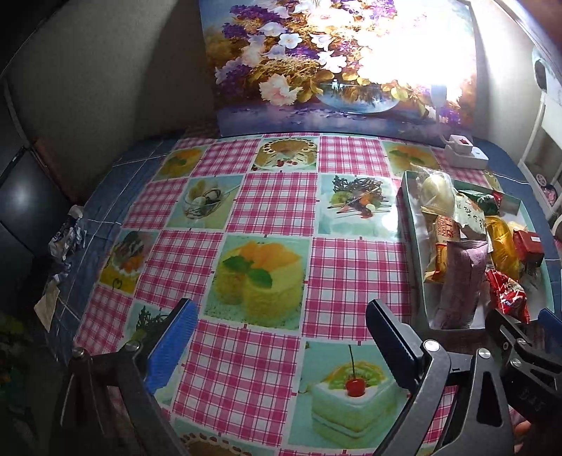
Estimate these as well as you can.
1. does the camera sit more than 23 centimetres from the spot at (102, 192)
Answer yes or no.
yes
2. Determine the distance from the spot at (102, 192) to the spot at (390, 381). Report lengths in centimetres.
76.4 centimetres
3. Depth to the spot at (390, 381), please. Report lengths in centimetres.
16.2 centimetres
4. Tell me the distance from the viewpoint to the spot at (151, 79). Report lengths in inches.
17.0 inches
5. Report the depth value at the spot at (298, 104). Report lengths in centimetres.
37.8 centimetres
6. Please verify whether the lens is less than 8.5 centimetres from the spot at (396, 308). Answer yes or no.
no
